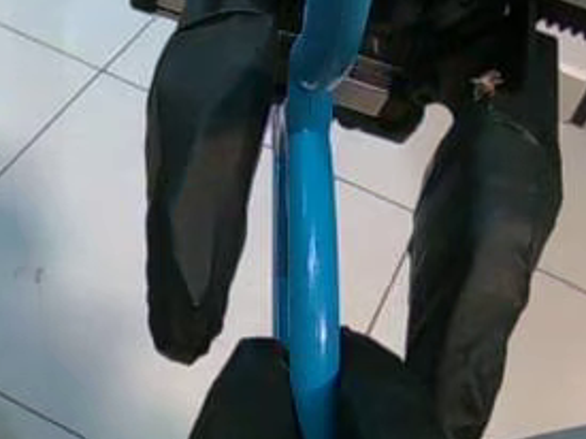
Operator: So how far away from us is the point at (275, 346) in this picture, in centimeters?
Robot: 9.3
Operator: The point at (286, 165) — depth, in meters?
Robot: 0.108
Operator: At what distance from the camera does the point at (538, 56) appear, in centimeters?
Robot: 16.1
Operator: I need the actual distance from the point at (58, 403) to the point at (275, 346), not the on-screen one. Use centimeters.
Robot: 94.3
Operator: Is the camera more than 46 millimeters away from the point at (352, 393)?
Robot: Yes.
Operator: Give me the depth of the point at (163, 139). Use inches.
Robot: 5.1
